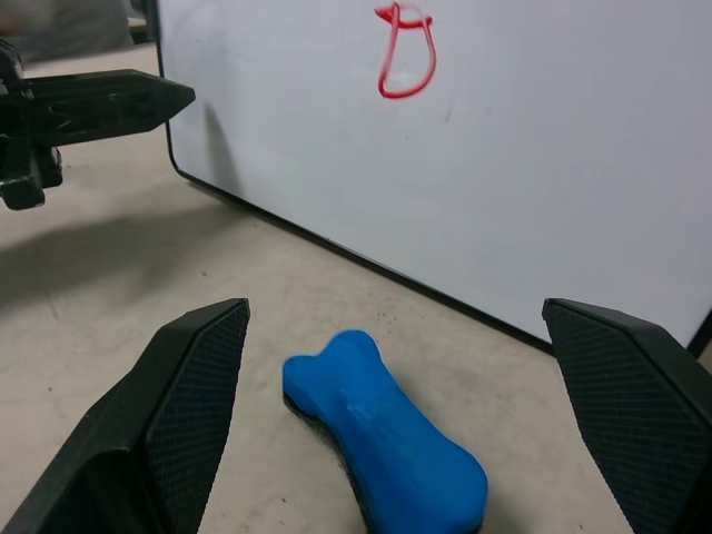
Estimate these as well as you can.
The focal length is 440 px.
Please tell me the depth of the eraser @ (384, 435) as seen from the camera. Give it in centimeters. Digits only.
13.2
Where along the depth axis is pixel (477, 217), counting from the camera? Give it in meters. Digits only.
0.173
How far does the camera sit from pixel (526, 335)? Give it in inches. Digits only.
7.5
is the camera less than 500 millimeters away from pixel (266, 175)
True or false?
True.
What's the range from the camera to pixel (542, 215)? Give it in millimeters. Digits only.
157
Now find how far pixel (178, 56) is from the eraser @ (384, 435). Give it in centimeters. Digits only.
23.4
